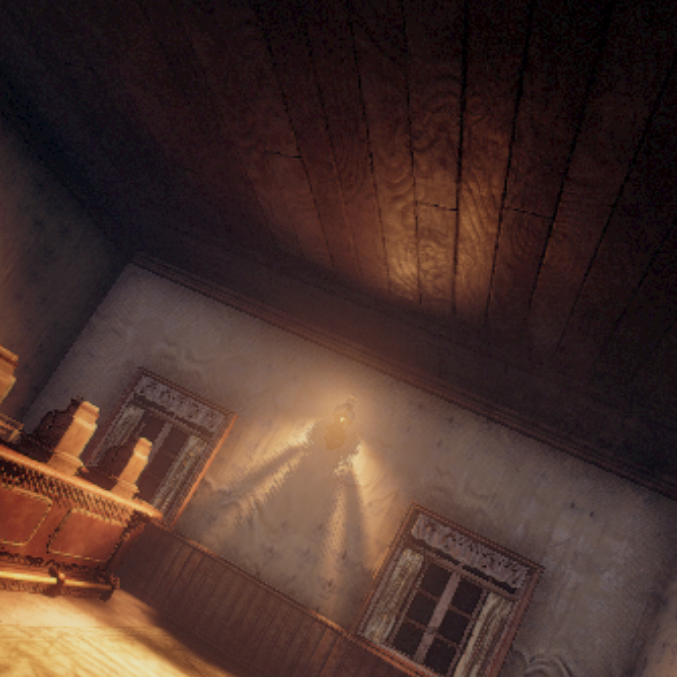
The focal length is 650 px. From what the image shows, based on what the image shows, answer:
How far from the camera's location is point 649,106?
10.5 feet

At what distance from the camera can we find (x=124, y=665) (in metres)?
4.59

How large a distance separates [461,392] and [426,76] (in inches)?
185

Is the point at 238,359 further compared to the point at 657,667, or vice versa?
the point at 238,359

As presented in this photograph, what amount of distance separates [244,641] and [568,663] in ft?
11.3

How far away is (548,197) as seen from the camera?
4124mm

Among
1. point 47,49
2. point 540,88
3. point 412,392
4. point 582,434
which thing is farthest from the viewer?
point 412,392

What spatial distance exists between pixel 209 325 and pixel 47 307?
6.82ft

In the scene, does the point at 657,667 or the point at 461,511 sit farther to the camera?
the point at 461,511

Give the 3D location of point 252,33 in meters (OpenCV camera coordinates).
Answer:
(-0.54, -1.88, 4.14)

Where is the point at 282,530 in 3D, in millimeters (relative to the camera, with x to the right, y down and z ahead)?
(-666, 2272, 7509)

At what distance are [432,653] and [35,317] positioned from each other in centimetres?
1677

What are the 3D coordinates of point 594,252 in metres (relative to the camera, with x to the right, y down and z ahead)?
(1.68, -0.56, 4.37)

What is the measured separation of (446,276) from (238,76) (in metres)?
2.31

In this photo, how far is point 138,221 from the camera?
27.2 feet

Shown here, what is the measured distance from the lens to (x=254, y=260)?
7.50 metres

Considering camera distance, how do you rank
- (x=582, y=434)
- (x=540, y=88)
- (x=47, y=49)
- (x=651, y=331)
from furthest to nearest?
(x=582, y=434) > (x=47, y=49) > (x=651, y=331) > (x=540, y=88)

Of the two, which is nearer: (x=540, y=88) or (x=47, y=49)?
(x=540, y=88)

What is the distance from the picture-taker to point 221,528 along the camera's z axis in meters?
7.62

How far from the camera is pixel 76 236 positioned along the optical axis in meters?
8.33

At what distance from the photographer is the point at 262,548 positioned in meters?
7.45

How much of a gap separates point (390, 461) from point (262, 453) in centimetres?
158

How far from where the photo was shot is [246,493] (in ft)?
25.5
